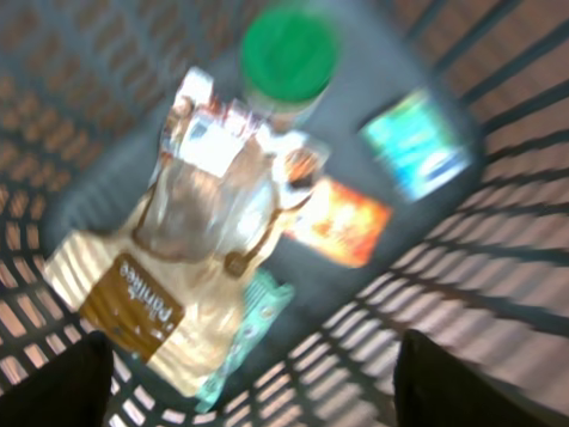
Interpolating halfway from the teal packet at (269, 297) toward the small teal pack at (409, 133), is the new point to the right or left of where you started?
Right
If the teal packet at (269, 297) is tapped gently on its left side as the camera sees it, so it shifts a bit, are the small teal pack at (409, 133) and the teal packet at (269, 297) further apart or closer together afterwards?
Closer together
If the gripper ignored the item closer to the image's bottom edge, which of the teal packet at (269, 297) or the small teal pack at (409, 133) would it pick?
The small teal pack
